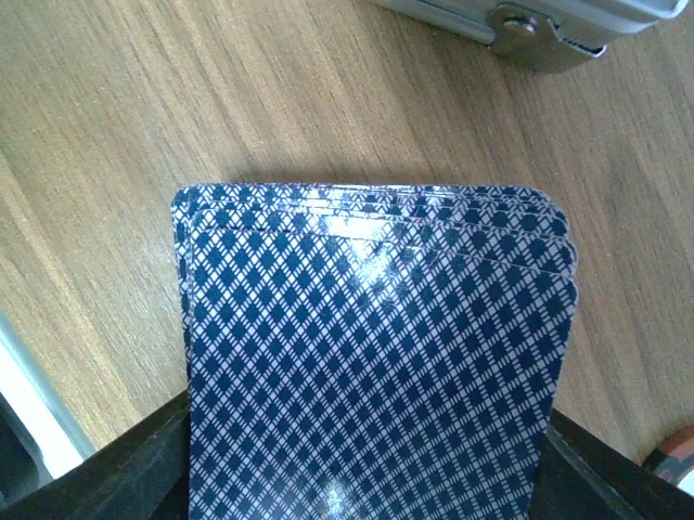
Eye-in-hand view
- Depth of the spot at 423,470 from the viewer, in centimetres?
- About 7.1 cm
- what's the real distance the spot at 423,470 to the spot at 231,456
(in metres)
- About 0.033 m
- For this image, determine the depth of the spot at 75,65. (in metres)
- About 0.083 m
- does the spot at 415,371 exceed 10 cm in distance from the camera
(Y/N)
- N
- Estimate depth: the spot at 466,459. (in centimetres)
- About 7.0 cm
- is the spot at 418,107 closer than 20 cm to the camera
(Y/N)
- Y
